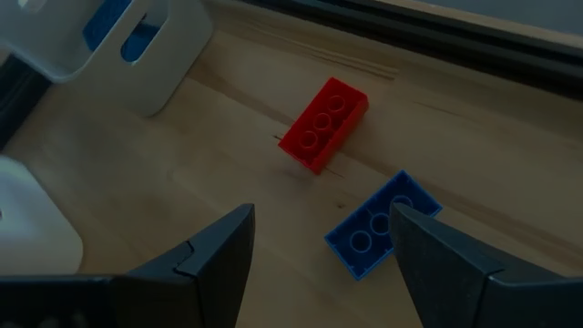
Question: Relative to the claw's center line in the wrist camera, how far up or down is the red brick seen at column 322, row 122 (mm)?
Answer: Up: 10 mm.

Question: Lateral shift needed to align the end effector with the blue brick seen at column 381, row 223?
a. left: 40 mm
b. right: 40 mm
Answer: b. right: 40 mm

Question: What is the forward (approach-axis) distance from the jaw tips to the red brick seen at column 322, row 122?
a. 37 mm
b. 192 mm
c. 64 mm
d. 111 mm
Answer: d. 111 mm

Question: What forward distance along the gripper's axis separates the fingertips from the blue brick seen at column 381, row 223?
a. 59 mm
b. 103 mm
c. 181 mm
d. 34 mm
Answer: a. 59 mm

